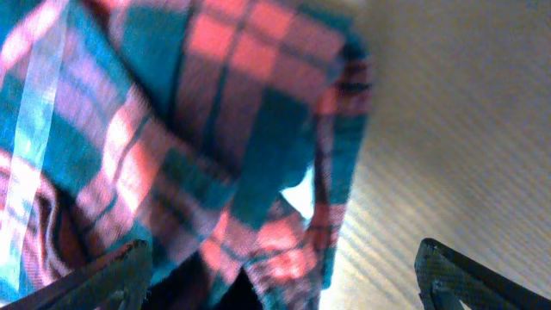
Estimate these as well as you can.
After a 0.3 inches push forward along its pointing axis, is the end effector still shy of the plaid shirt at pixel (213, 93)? Yes.
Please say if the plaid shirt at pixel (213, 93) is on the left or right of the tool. Going by the photo, left.
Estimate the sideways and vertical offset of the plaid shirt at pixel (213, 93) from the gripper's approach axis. Shift 0.8 inches to the left and 2.0 inches up.
